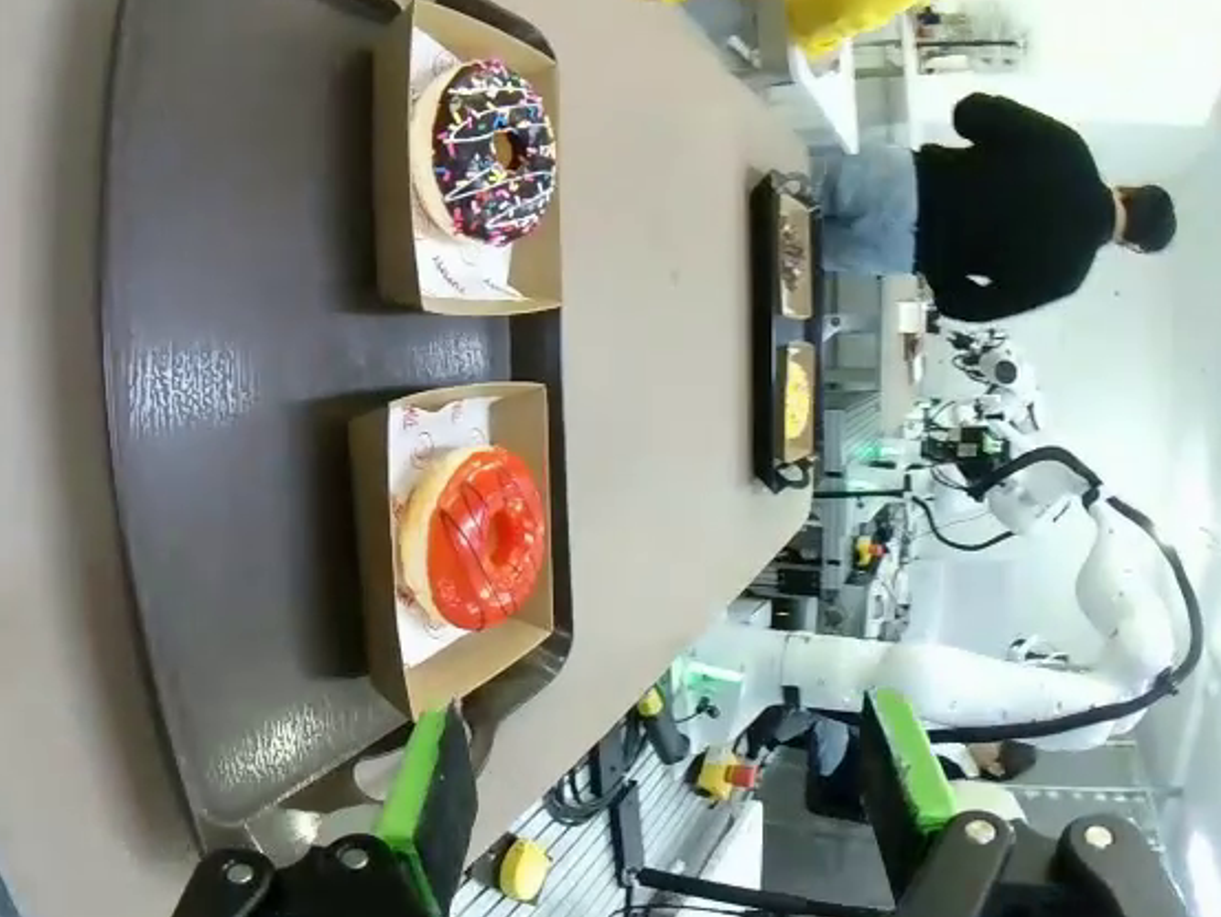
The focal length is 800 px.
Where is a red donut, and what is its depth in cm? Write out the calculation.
Location: (474, 516)
Edges: (473, 448), (473, 629)
Size in pixels = 629 - 448 = 181 px
True size ≈ 8.8 cm
Depth = focal length * true size / size in pixels = 800 * 8.8 / 181 = 38.9 cm
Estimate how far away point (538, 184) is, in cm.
38.9
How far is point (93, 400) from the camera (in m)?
0.22
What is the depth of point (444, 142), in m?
0.33
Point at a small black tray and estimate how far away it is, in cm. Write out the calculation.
Location: (783, 329)
Edges: (784, 175), (787, 488)
Size in pixels = sqrt((787 - 784)^2 + (488 - 175)^2) = 313 px
True size ≈ 38.7 cm
Depth = focal length * true size / size in pixels = 800 * 38.7 / 313 = 98.9 cm
